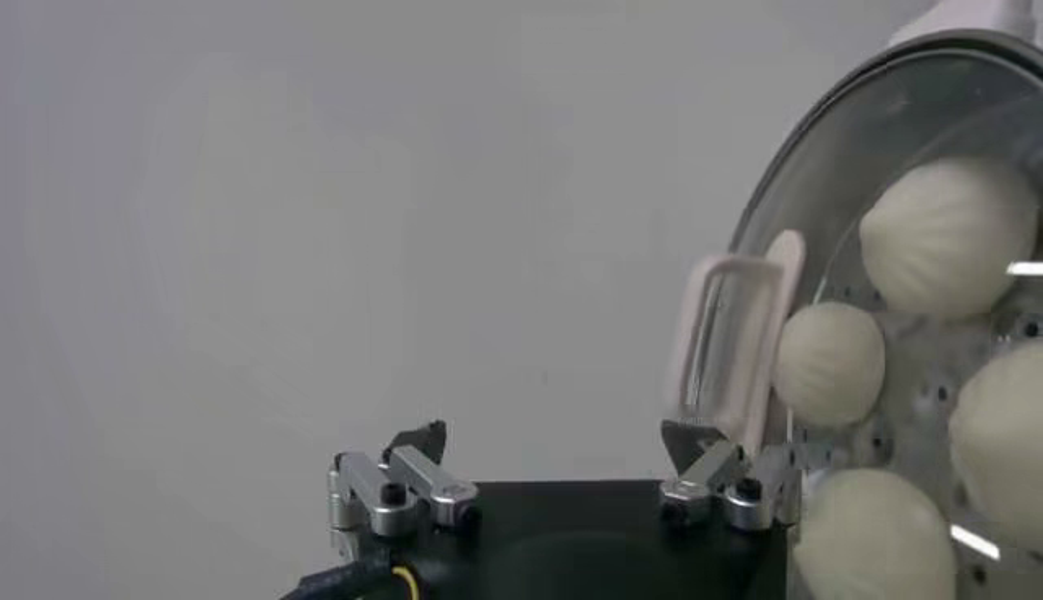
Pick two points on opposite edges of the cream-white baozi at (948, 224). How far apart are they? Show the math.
True size ≈ 7.4 cm
Opposite edges: (948, 158), (948, 317)
Size in pixels = 317 - 158 = 159 px
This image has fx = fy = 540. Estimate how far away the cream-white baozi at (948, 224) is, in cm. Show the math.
Distance from the camera = focal length × true size / size in pixels = 540 × 7.4 / 159 = 25.1 cm
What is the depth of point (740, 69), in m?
0.566
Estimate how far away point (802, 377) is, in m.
0.319
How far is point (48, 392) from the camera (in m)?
0.603
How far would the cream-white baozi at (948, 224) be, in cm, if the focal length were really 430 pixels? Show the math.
Distance from the camera = focal length × true size / size in pixels = 430 × 7.4 / 159 = 20.0 cm
